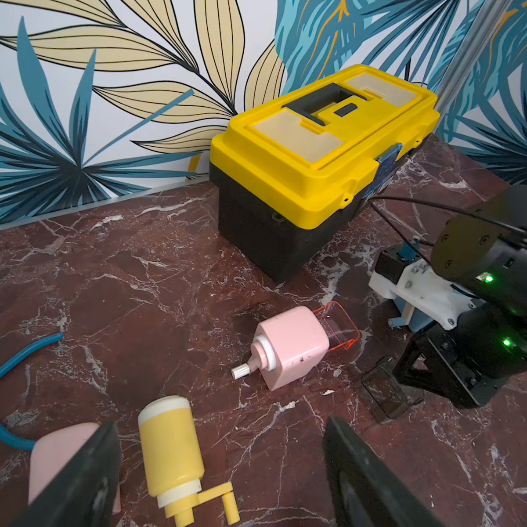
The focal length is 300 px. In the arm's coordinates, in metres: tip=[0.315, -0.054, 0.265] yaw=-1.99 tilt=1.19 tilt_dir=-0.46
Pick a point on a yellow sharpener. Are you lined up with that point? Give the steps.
Yellow sharpener: pixel (174, 467)
Where the gripper would land if lowered vertically: (202, 495)
Error right in the picture ≈ -0.024 m
Error up in the picture ≈ 0.014 m
Picture right, in the arm's axes = (cos(yaw), sin(yaw)) = (cos(-1.99), sin(-1.99)) = (-0.407, -0.913)
Picture up, in the arm's axes = (-sin(yaw), cos(yaw)) = (0.913, -0.407)
Move = error right × picture right + error up × picture up = -0.024 × (-0.407, -0.913) + 0.014 × (0.913, -0.407) = (0.023, 0.016) m
New position = tip + move = (0.315, -0.054) + (0.023, 0.016) = (0.338, -0.038) m
Distance to move = √(0.023² + 0.016²) = 0.028 m
Lined up (within 0.02 m)? 0.028 ≥ 0.02, so no
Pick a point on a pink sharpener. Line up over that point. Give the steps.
Pink sharpener: pixel (294, 339)
Where the gripper would land if lowered vertically: (202, 495)
Error right in the picture ≈ 0.090 m
Error up in the picture ≈ 0.122 m
Picture right, in the arm's axes = (cos(yaw), sin(yaw)) = (cos(-1.99), sin(-1.99)) = (-0.407, -0.913)
Picture up, in the arm's axes = (-sin(yaw), cos(yaw)) = (0.913, -0.407)
Move = error right × picture right + error up × picture up = 0.090 × (-0.407, -0.913) + 0.122 × (0.913, -0.407) = (0.075, -0.132) m
New position = tip + move = (0.315, -0.054) + (0.075, -0.132) = (0.390, -0.186) m
Distance to move = √(0.075² + (-0.132)²) = 0.152 m
Lined up already (within 0.02 m)? 0.152 ≥ 0.02, so no
